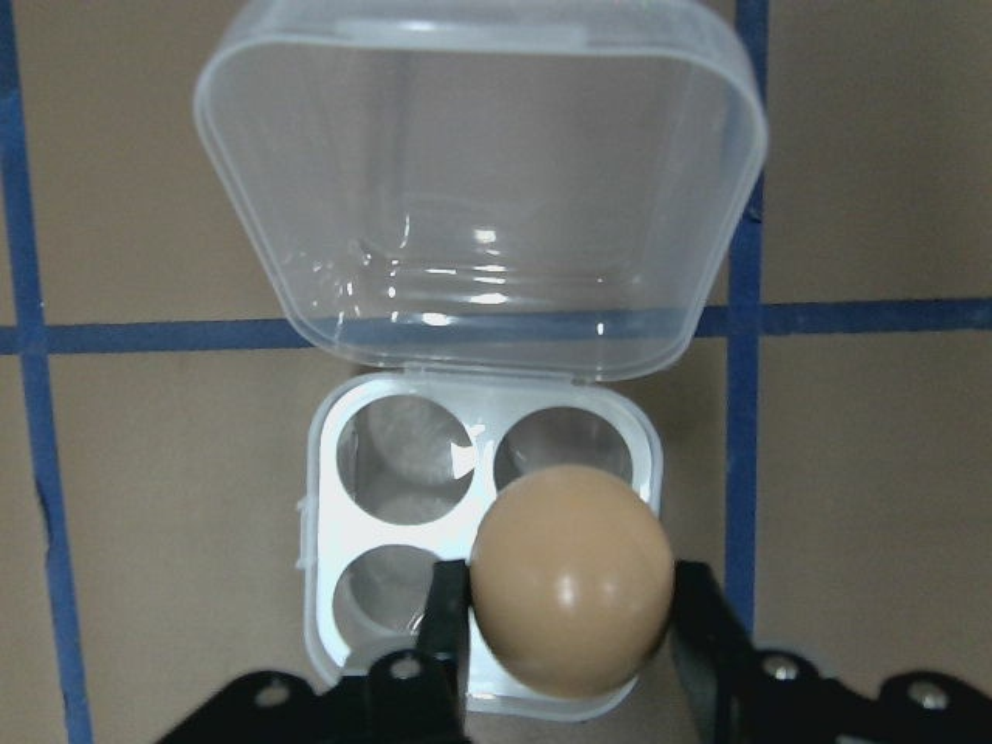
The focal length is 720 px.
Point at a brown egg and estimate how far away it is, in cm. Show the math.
Position in the image: (574, 564)
Opposite edges: (471, 581), (673, 581)
Span in the image = 673 - 471 = 202 px
Actual span ~ 3.9 cm
Distance = focal length * actual span / span in the image = 720 * 3.9 / 202 = 13.9 cm
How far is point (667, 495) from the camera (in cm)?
24.3
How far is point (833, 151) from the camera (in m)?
0.22
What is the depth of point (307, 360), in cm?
24.4
